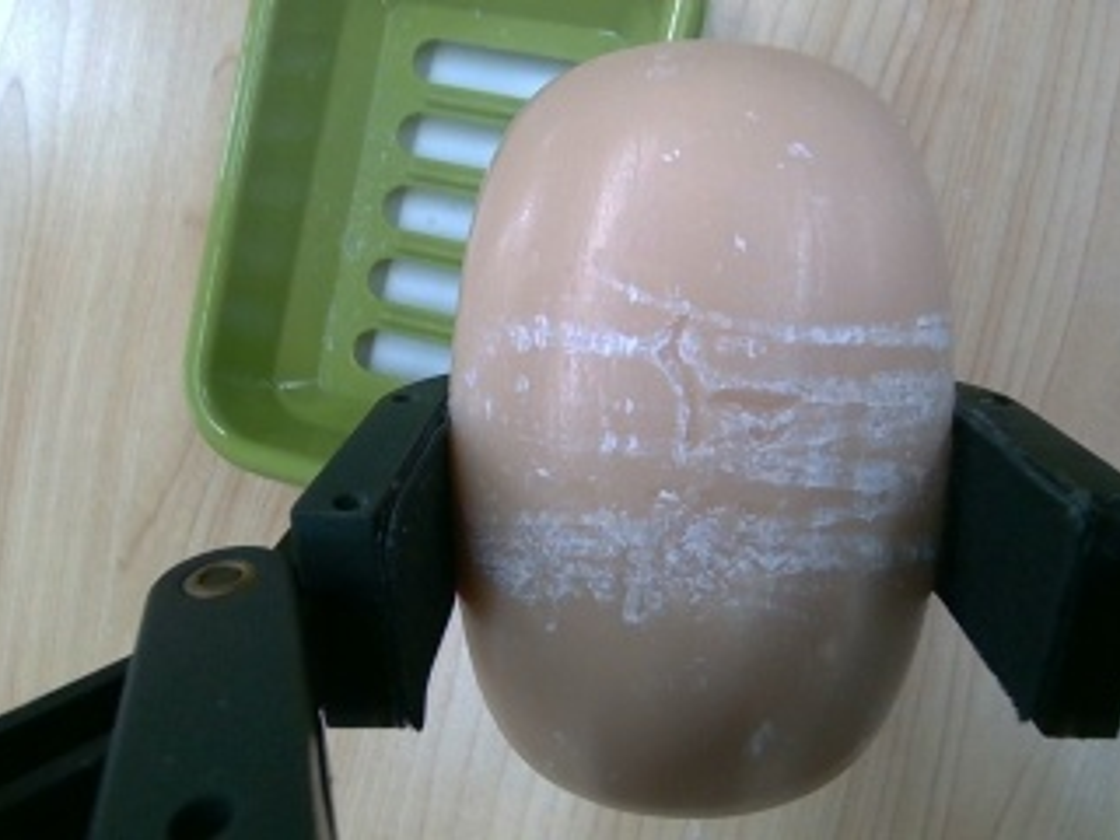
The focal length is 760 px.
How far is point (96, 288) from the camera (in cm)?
20.4
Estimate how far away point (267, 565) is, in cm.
7.0
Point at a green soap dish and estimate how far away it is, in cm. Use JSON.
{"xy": [386, 82], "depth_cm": 17.5}
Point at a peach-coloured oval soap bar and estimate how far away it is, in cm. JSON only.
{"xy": [701, 376], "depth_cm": 6.9}
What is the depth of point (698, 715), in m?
0.07
